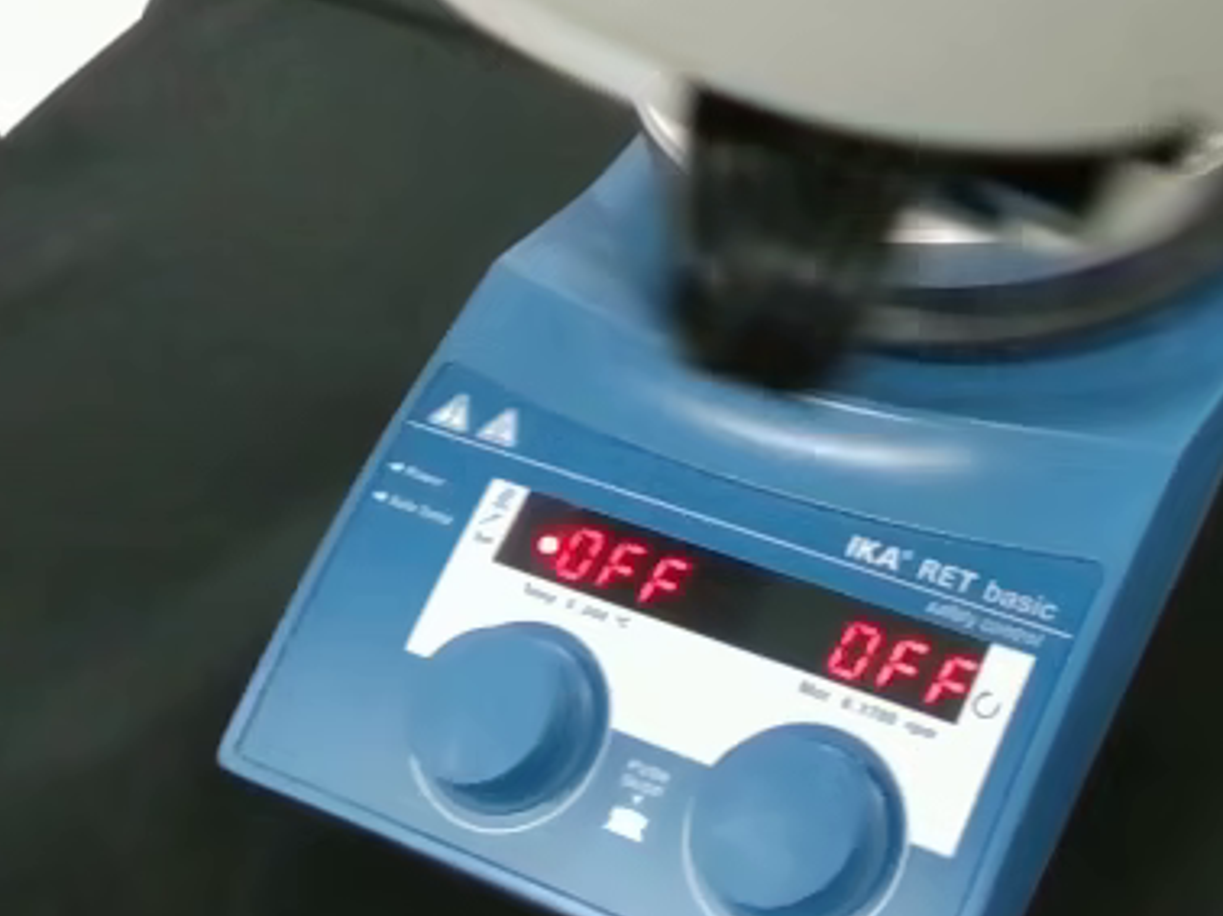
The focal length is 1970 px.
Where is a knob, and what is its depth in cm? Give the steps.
Pixel: (797, 830)
Endpoints: (699, 879), (890, 783)
Apparent span = sqrt((890 - 699)^2 + (879 - 783)^2) = 214 px
Real span: about 3.8 cm
Distance = focal length * real span / apparent span = 1970 * 3.8 / 214 = 35.0 cm
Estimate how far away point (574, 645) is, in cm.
38.0
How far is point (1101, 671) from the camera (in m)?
0.36
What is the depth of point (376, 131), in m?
0.58
